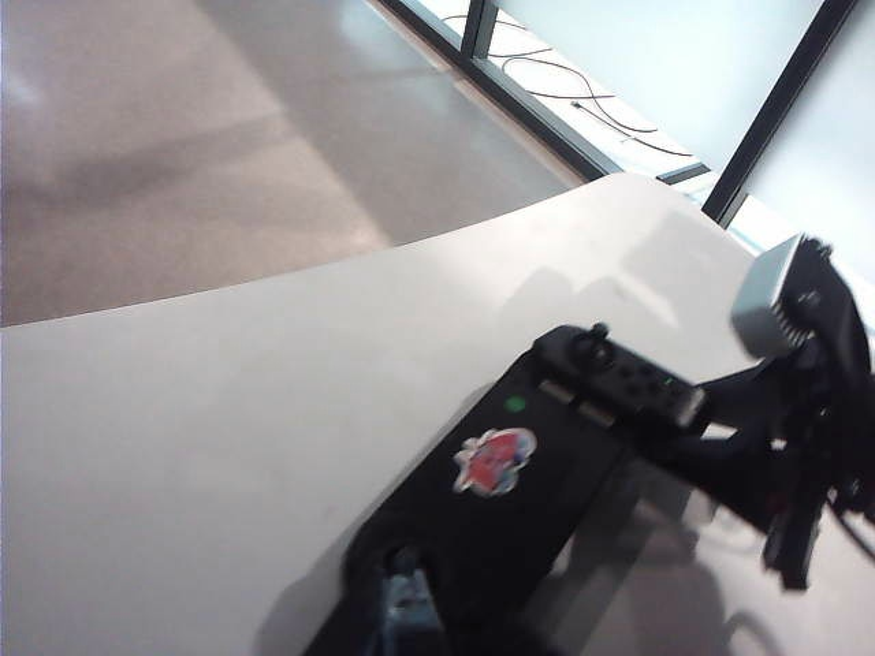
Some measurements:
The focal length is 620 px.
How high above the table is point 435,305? 0.0 cm.
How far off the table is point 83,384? 0.0 cm.
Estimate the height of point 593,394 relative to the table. 3.5 cm.
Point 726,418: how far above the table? 4.6 cm.
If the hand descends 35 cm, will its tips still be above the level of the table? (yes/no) No.
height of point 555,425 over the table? 2.9 cm.
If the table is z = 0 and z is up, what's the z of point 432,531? 3.0 cm.
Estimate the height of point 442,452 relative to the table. 2.7 cm.
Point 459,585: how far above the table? 3.0 cm.
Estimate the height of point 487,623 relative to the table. 3.0 cm.
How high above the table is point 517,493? 3.0 cm.
